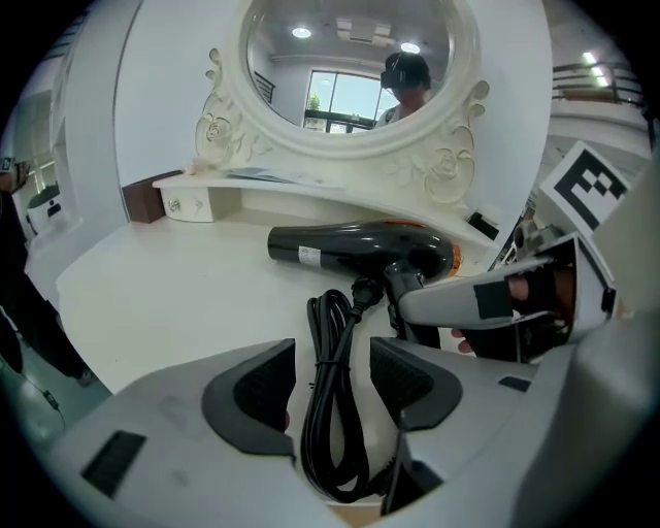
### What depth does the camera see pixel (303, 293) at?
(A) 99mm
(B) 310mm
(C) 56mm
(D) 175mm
(D) 175mm

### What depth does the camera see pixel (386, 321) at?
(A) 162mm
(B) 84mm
(A) 162mm

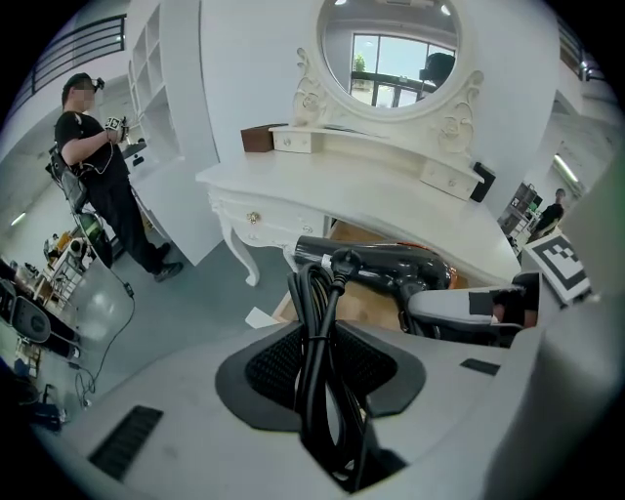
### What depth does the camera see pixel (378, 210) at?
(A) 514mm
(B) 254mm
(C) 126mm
(B) 254mm

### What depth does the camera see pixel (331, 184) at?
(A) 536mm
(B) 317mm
(B) 317mm

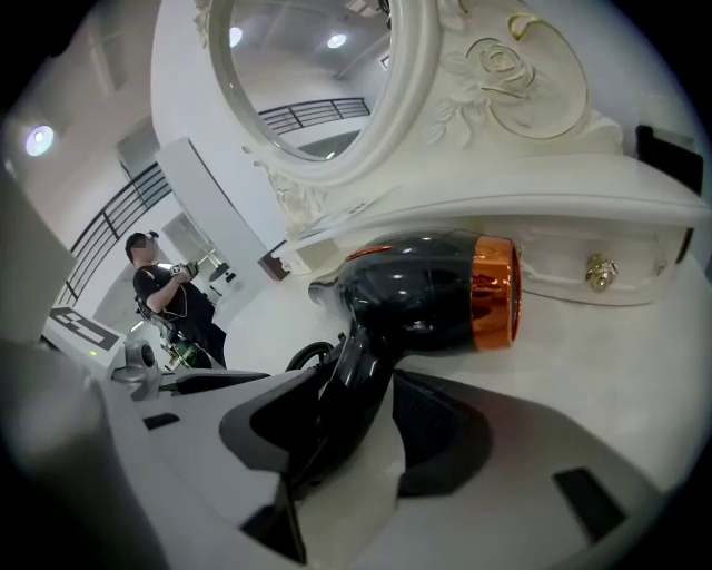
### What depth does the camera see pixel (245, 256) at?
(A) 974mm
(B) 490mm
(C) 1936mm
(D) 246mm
(A) 974mm

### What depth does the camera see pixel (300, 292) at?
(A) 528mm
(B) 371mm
(B) 371mm

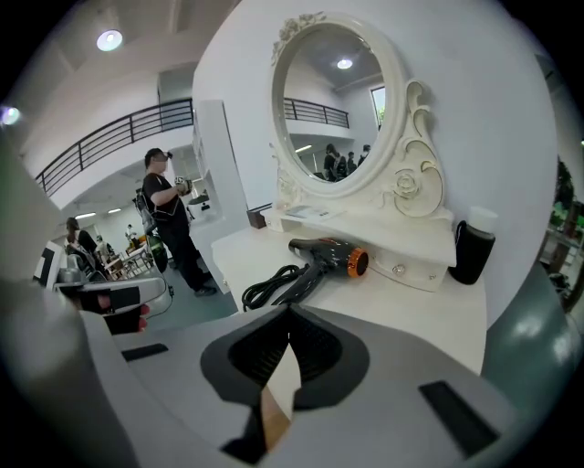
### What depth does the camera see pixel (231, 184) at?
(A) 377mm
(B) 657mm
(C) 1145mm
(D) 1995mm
(C) 1145mm

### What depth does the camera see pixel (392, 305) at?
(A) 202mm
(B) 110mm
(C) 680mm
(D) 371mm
(A) 202mm

